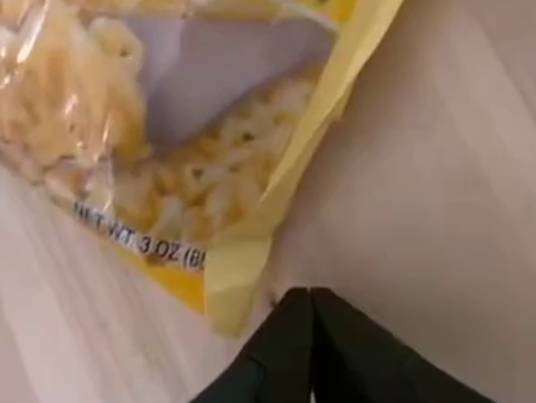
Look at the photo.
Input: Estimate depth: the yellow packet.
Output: 3.4 inches.
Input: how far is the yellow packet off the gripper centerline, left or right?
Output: Left by 1.3 inches.
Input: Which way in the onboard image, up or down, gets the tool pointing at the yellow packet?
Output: Up.
